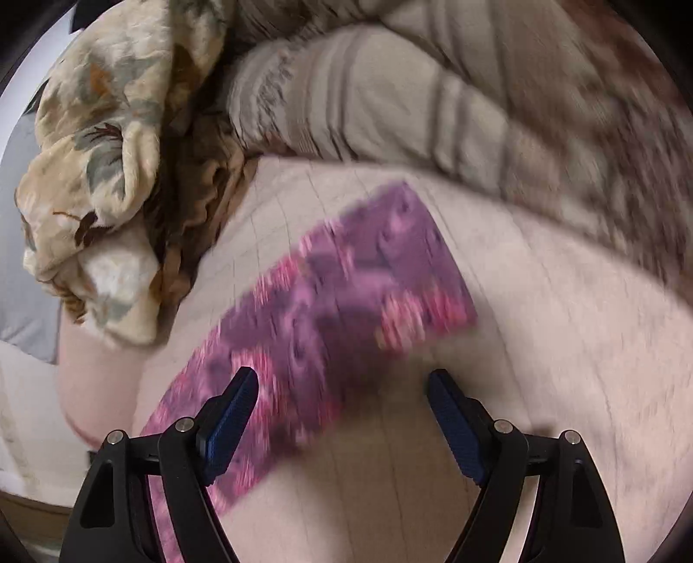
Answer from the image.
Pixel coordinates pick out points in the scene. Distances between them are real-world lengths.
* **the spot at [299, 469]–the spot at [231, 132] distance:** 36.4 cm
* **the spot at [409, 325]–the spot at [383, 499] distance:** 11.0 cm
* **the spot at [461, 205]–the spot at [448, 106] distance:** 6.4 cm
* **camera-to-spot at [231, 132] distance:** 26.5 cm
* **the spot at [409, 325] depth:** 15.0 cm
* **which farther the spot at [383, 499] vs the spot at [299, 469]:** the spot at [299, 469]
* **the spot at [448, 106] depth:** 10.7 cm
